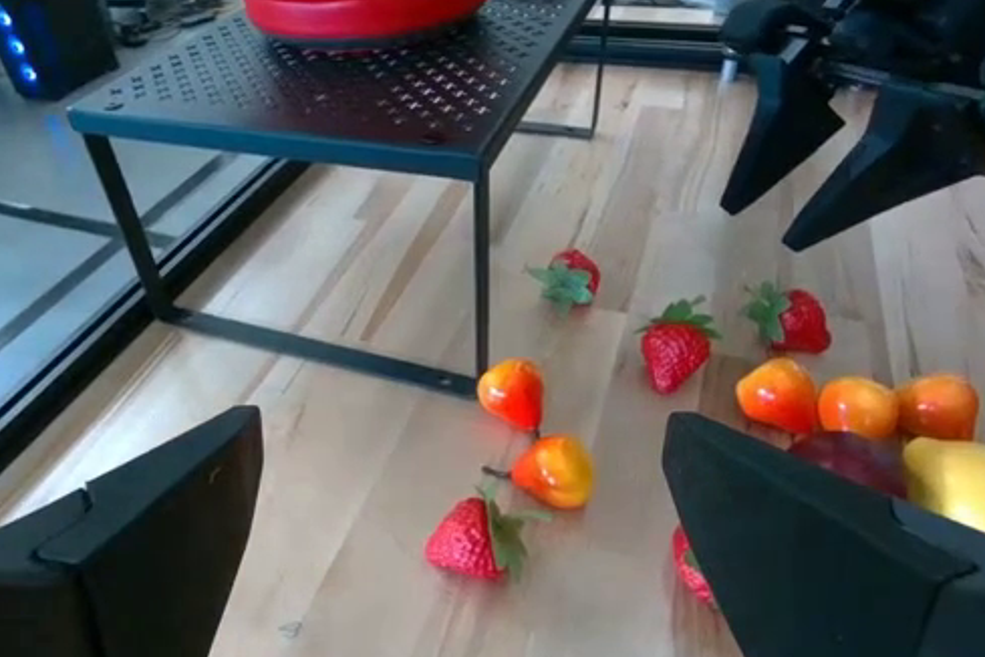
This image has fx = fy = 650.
Picture this frame reflected across its vertical center line. On which side of the strawberry located at x=677, y=331, right or left, does the lemon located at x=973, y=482 land?
(A) right
(B) left
Answer:
B
Suppose the image is cut in two down the middle and only the right piece is saved. Is the lemon in the saved piece?
(A) no
(B) yes
Answer:
B
To tow the strawberry located at x=677, y=331 toward the nearer side edge of the picture, do you pull it right?
(A) no
(B) yes
Answer:
B
Taking the top-left corner as the origin, which would have the minimum y pixel coordinate, the strawberry located at x=677, y=331 or the lemon?
(A) the lemon
(B) the strawberry
Answer:
B
